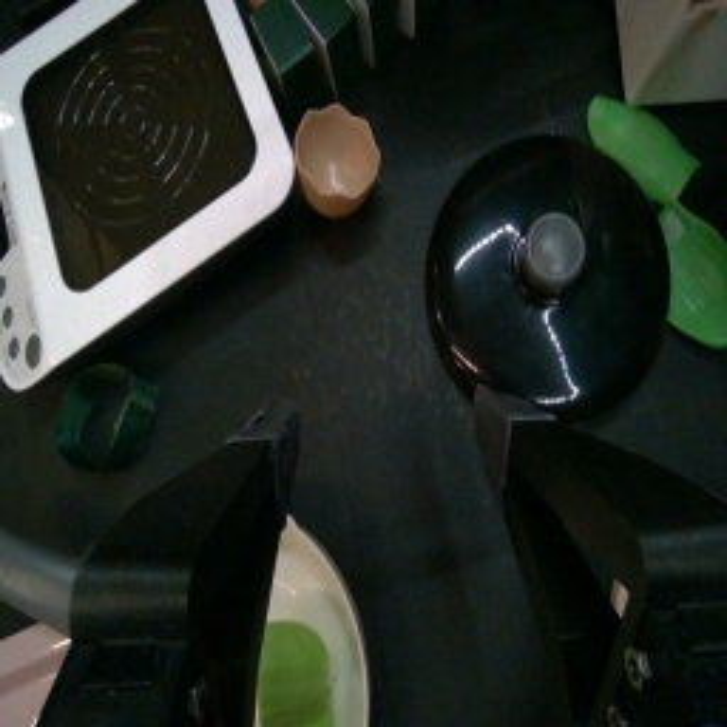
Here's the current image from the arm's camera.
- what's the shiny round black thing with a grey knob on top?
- a pot lid
- Looking at this photo, is the brown cup near [339, 163] or the black pot lid near [555, 271] farther from where the picture was taken? Use a full sentence.
- Between the brown cup near [339, 163] and the black pot lid near [555, 271], the greater distance from the camera belongs to the brown cup.
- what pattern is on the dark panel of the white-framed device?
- concentric broken rings
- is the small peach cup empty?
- yes, it's empty
